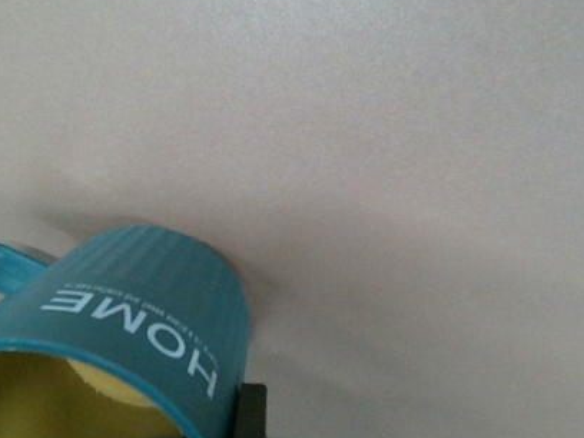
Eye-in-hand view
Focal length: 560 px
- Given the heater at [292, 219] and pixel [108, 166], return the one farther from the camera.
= Not in frame
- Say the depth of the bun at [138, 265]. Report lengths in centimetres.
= Bun not found
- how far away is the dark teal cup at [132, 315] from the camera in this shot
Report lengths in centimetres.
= 12.7
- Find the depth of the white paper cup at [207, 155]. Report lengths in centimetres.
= White paper cup not visible
